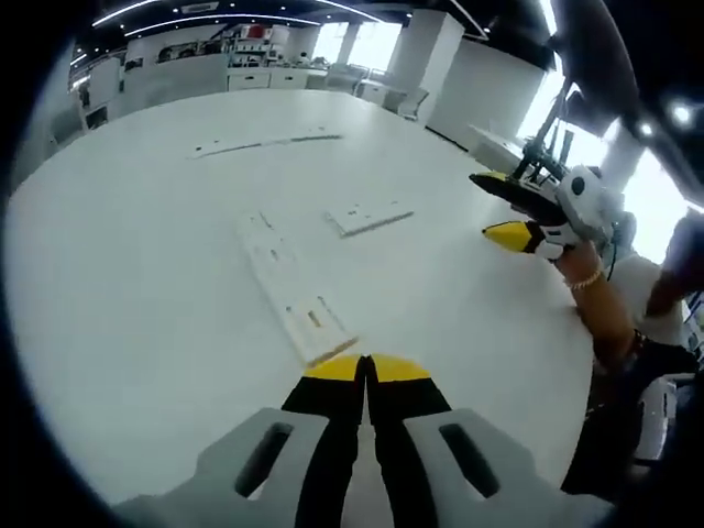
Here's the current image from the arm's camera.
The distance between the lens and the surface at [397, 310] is 16 centimeters.
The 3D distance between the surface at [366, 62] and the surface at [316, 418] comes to 525 centimeters.
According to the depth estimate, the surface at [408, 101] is 296 centimeters from the camera.
